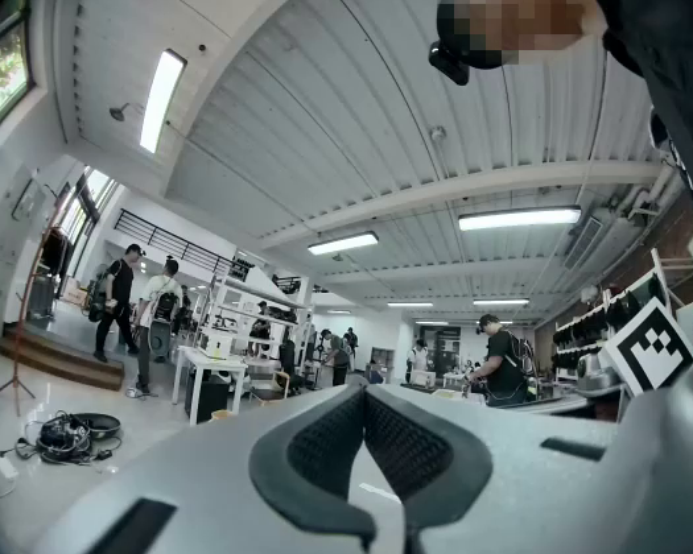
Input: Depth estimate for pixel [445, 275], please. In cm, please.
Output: 355.1 cm
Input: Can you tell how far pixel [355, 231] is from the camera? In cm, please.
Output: 308.5 cm
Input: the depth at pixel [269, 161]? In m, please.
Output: 2.006 m
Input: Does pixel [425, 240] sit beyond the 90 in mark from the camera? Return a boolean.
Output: True
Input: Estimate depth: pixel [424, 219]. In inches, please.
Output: 98.2 in
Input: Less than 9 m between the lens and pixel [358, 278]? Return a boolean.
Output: True
